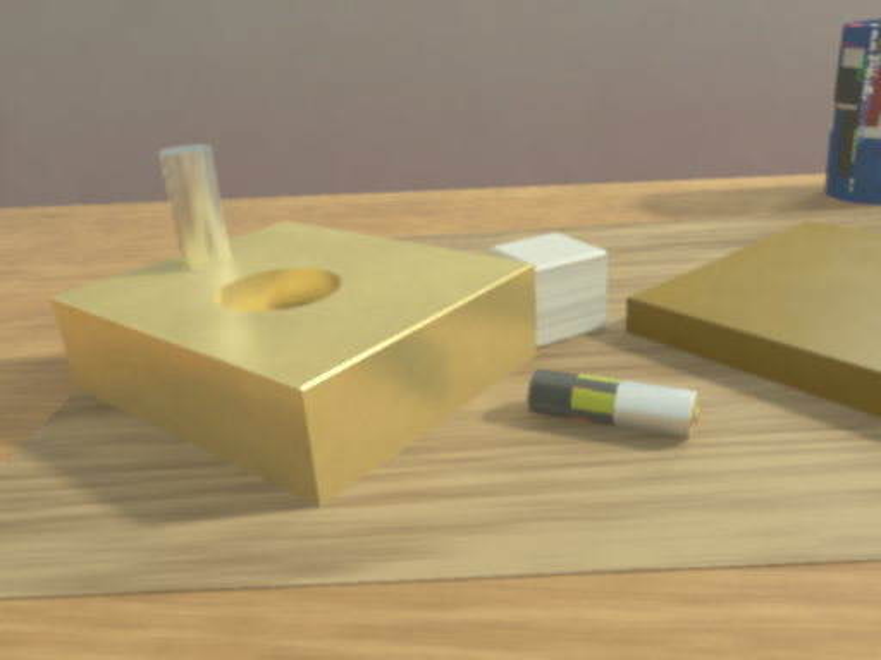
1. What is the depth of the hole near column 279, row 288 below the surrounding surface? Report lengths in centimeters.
1.4
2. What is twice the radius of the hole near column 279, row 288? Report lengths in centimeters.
4.4
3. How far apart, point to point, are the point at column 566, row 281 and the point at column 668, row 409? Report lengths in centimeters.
7.9
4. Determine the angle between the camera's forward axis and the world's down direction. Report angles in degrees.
67
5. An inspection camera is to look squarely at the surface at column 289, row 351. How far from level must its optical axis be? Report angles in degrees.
90
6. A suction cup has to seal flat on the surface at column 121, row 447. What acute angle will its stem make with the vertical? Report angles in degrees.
0
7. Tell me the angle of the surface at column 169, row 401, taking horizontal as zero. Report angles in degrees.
90
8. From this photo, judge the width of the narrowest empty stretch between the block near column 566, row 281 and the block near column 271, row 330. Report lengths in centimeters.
0.4
